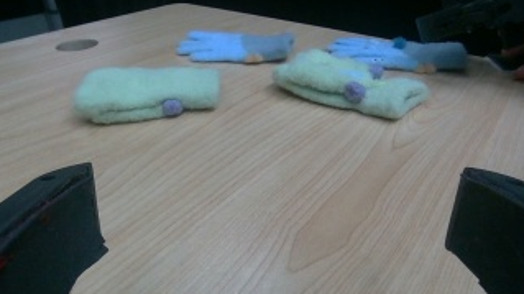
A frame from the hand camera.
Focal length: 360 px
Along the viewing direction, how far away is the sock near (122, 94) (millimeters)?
The depth is 268 mm.

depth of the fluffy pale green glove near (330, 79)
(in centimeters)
That's 28.3 cm.

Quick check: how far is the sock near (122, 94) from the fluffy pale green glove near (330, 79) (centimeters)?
About 16.2 cm apart.

